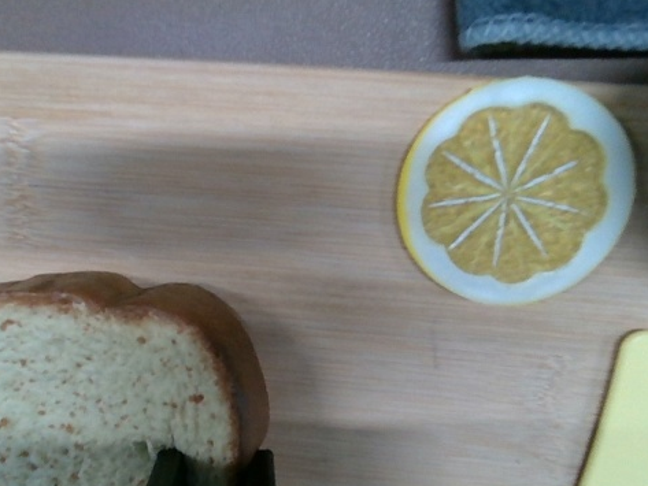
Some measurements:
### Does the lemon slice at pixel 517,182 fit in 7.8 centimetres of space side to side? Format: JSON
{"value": true}

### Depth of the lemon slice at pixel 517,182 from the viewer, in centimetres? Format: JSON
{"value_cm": 13.6}

